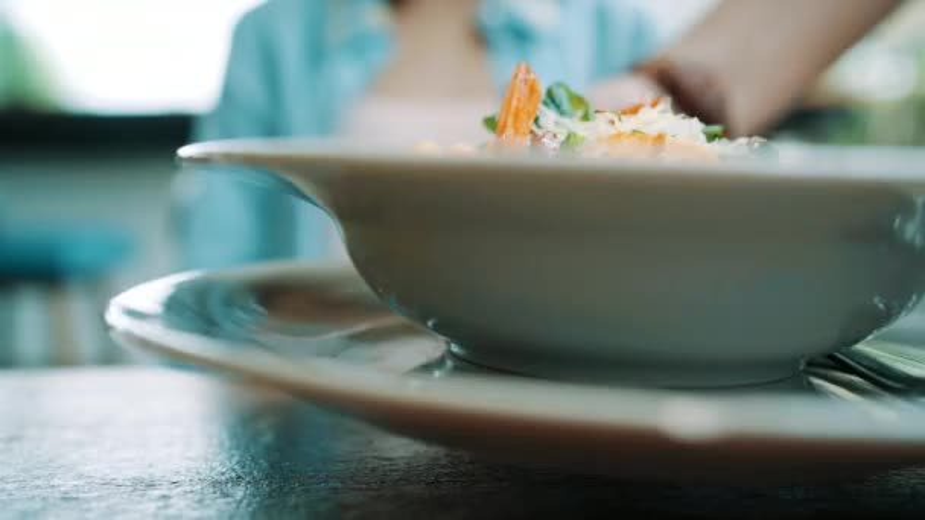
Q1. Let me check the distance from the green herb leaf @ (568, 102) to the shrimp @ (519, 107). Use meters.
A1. 0.045 meters

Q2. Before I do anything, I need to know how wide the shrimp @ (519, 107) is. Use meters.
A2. 0.013 meters

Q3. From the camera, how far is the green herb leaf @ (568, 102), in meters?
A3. 0.536 meters

